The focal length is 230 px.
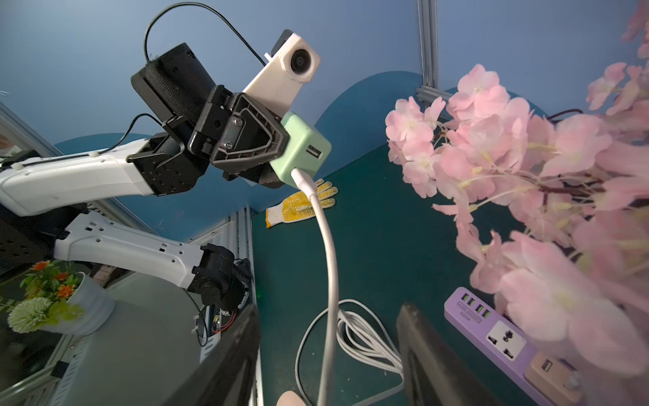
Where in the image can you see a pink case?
(289, 398)

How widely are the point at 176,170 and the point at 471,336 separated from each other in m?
0.454

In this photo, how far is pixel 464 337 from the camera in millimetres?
350

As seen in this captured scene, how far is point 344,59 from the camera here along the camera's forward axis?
2.167 ft

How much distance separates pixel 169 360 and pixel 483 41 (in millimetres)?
1013

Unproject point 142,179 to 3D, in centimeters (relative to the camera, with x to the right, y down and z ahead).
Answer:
(-23.5, -1.2, 29.2)

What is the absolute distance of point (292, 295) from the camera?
0.502 m

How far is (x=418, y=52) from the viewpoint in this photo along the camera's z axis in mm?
717

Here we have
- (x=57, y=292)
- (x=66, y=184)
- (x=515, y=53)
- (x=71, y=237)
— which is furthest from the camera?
(x=57, y=292)

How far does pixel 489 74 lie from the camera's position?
0.196m

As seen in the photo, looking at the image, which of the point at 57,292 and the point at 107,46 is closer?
the point at 107,46

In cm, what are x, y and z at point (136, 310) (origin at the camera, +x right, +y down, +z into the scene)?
(-52.6, 31.4, 63.3)

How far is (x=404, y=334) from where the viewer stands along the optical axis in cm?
8.5

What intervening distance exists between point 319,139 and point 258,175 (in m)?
0.085

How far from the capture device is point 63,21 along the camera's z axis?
45.3cm

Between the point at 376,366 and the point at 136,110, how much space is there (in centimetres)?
73.5

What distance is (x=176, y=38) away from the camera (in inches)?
20.51

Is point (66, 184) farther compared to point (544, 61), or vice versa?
point (544, 61)

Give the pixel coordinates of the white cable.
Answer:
(328, 246)

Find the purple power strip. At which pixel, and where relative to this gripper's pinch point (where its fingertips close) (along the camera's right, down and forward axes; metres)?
[492, 332], offset (0.230, 0.136, 0.225)
